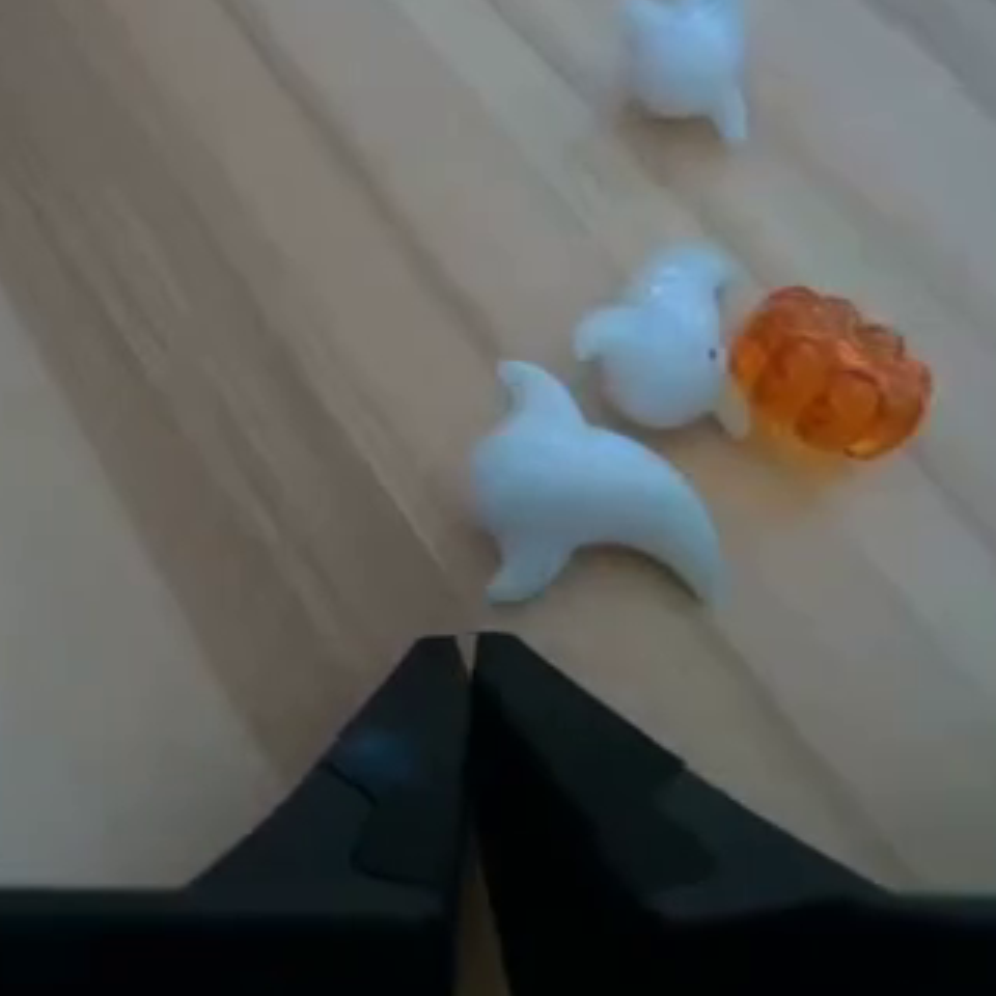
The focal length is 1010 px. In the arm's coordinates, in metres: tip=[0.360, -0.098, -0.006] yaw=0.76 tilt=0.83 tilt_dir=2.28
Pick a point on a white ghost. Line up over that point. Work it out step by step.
White ghost: pixel (592, 499)
Where the gripper would land: (455, 686)
Error right in the image ≈ 0.016 m
Error up in the image ≈ 0.019 m
Image right, in the arm's axes = (cos(yaw), sin(yaw)) = (cos(0.76), sin(0.76)) = (0.725, 0.689)
Image up, in the arm's axes = (-sin(yaw), cos(yaw)) = (-0.689, 0.725)
Move = error right · image right + error up · image up = 0.016 · (0.725, 0.689) + 0.019 · (-0.689, 0.725) = (-0.001, 0.025) m
New position = tip + move = (0.360, -0.098) + (-0.001, 0.025) = (0.359, -0.073) m
Length of the move = √((-0.001)² + 0.025²) = 0.025 m
Lined up already (within 0.02 m)? 0.025 ≥ 0.02, so no
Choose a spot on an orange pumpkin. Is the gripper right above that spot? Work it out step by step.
Orange pumpkin: pixel (829, 371)
Where the gripper would land: (455, 686)
Error right in the image ≈ 0.045 m
Error up in the image ≈ 0.034 m
Image right, in the arm's axes = (cos(yaw), sin(yaw)) = (cos(0.76), sin(0.76)) = (0.725, 0.689)
Image up, in the arm's axes = (-sin(yaw), cos(yaw)) = (-0.689, 0.725)
Move = error right · image right + error up · image up = 0.045 · (0.725, 0.689) + 0.034 · (-0.689, 0.725) = (0.009, 0.056) m
New position = tip + move = (0.360, -0.098) + (0.009, 0.056) = (0.369, -0.042) m
Length of the move = √(0.009² + 0.056²) = 0.057 m
Lined up (within 0.02 m)? 0.057 ≥ 0.02, so no
